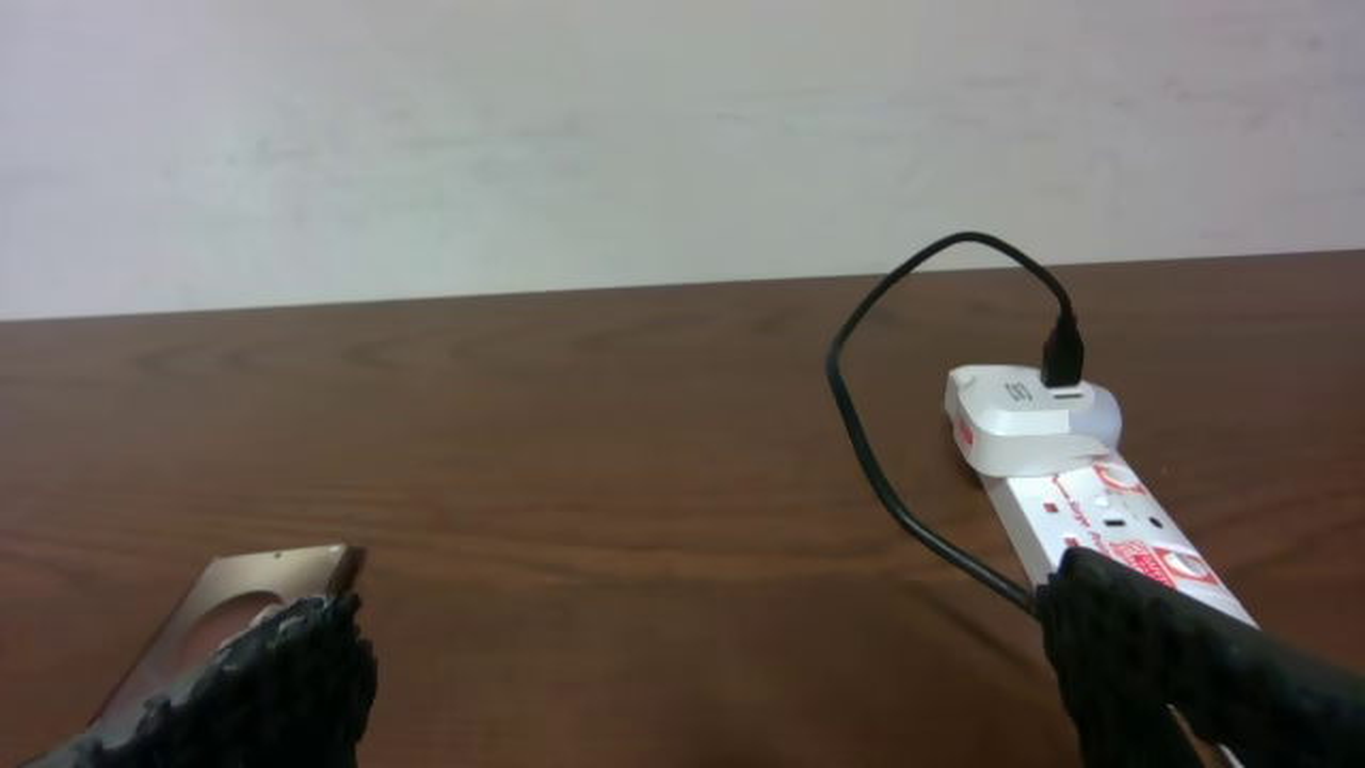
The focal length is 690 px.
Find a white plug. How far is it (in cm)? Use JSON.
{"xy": [1031, 429], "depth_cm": 31.3}
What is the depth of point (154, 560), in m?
0.362
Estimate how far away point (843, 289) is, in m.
0.577
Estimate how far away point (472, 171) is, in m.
0.582
